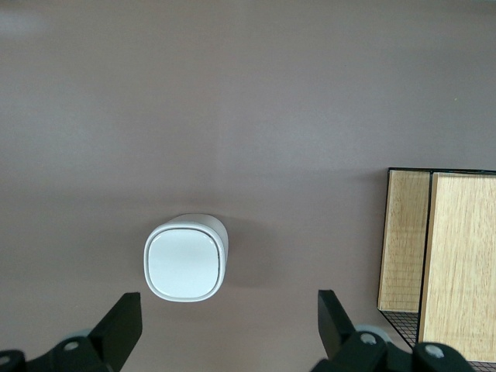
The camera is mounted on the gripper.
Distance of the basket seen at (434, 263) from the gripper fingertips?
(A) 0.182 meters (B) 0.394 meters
B
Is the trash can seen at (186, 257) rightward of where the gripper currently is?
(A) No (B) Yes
A
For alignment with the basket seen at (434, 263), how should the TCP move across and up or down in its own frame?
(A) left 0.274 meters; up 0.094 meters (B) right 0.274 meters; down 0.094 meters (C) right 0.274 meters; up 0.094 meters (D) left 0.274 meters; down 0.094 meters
B
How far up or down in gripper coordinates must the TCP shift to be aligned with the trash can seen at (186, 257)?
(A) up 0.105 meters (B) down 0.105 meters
B
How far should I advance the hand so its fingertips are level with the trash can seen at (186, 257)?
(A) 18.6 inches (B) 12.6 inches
B
